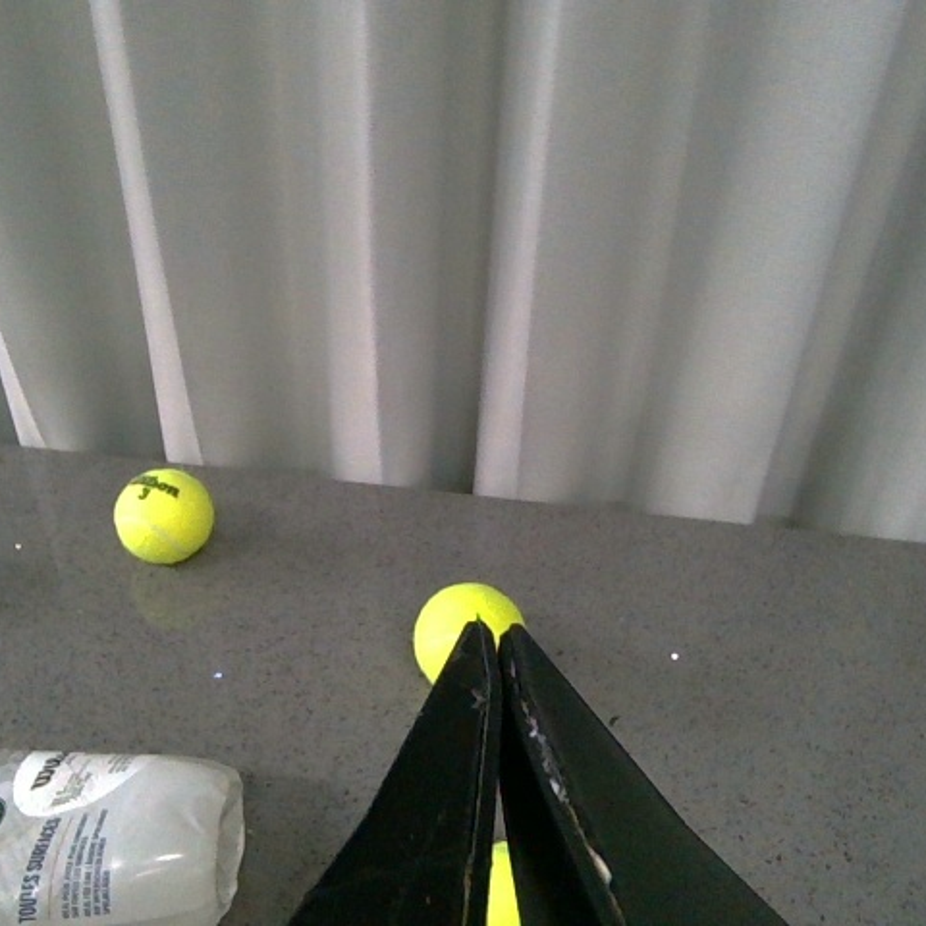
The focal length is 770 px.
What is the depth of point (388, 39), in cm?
47.6
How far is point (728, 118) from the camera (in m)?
0.49
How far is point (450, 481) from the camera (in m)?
0.69
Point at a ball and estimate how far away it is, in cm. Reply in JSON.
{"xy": [164, 510], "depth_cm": 53.0}
